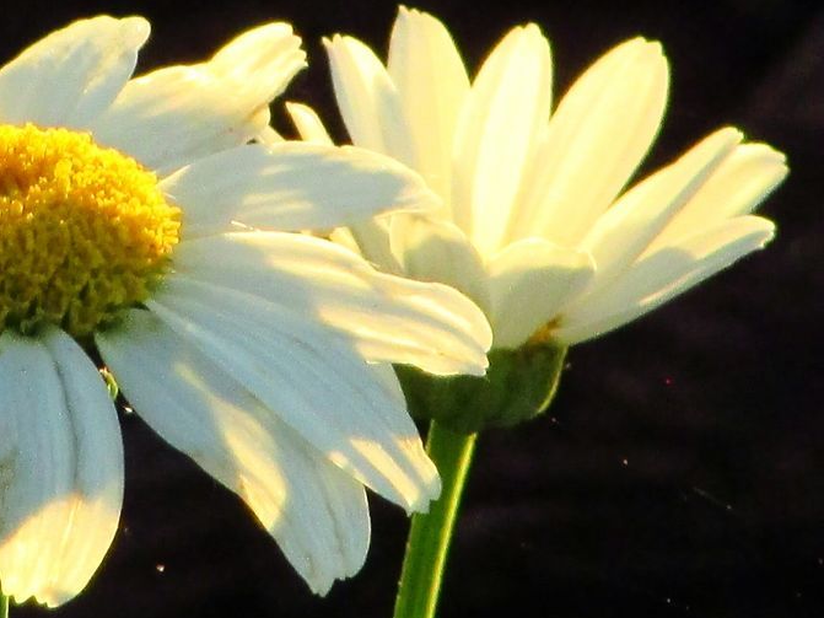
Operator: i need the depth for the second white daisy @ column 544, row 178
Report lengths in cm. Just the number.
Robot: 20.6
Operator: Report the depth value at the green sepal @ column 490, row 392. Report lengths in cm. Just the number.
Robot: 19.3
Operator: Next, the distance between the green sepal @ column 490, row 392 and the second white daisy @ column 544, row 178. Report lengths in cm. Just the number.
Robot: 2.1
